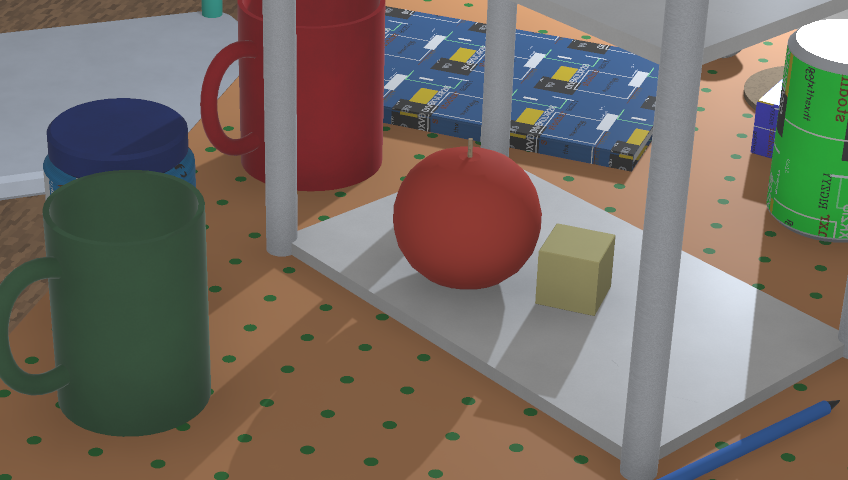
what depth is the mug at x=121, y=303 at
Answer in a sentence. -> It's about 84.1 cm away.
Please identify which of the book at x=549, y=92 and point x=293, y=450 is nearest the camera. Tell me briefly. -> Point x=293, y=450.
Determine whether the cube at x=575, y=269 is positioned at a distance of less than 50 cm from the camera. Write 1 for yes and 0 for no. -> 0
